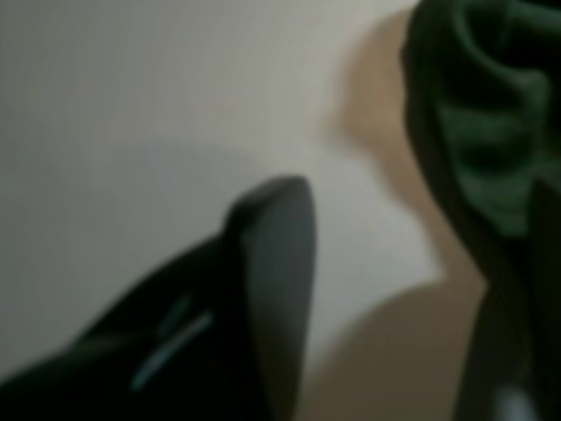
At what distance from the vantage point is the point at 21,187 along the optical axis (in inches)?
5.23

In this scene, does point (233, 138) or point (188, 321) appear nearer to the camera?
point (188, 321)

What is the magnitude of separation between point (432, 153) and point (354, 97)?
0.021m

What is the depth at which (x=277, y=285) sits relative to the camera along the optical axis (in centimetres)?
9.4

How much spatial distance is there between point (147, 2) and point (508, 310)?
0.102m

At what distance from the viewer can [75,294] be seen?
0.123 meters

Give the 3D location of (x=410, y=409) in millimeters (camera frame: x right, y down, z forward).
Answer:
(24, 37, 107)

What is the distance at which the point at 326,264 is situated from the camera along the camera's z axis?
121 millimetres

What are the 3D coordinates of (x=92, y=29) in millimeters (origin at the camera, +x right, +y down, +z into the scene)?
(-37, -37, 147)

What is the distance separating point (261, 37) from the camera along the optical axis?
143 millimetres

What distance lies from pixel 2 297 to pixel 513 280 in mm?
94

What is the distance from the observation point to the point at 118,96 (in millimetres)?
140

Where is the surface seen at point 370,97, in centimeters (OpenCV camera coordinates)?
(2.0, -2.5, 13.5)

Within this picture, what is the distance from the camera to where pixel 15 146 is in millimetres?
137

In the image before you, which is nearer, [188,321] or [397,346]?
[188,321]

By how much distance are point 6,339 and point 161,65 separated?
2.44 inches

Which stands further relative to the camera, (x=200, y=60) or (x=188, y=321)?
(x=200, y=60)

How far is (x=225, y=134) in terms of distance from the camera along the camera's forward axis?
0.440ft

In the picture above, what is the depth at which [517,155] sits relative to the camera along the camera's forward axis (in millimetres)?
116

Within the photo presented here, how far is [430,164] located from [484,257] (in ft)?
0.079

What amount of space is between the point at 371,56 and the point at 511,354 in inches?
2.86
